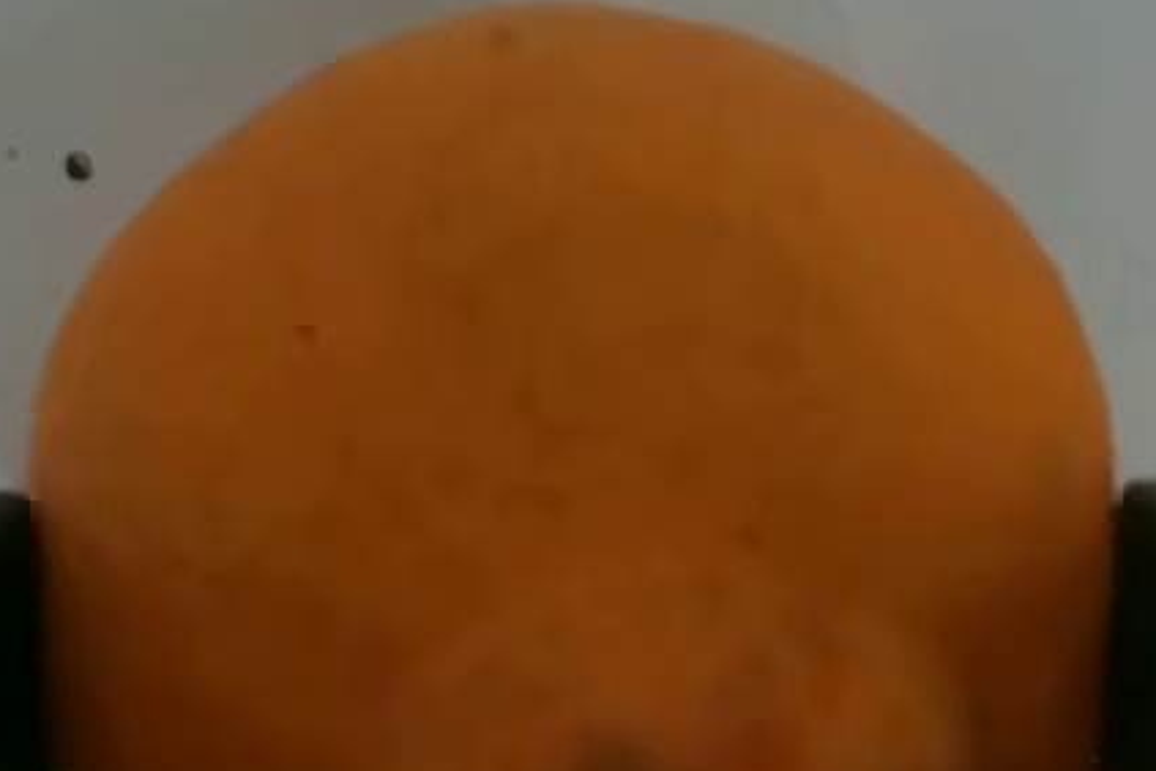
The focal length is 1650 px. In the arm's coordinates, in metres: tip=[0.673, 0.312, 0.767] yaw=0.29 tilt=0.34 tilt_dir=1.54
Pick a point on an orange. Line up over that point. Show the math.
Orange: at (567, 329)
Spot straight below the gripper: (571, 608)
Gap right in the image ≈ -0.002 m
Gap up in the image ≈ 0.022 m
Image right, in the arm's axes = (cos(yaw), sin(yaw)) = (cos(0.29), sin(0.29)) = (0.958, 0.286)
Image up, in the arm's axes = (-sin(yaw), cos(yaw)) = (-0.286, 0.958)
Move = gap right · image right + gap up · image up = -0.002 · (0.958, 0.286) + 0.022 · (-0.286, 0.958) = (-0.008, 0.021) m
Goal = tip + move = (0.673, 0.312) + (-0.008, 0.021) = (0.665, 0.333) m
Length of the move = √((-0.008)² + 0.021²) = 0.022 m
Lined up before the move (within 0.02 m)? 0.022 ≥ 0.02, so no
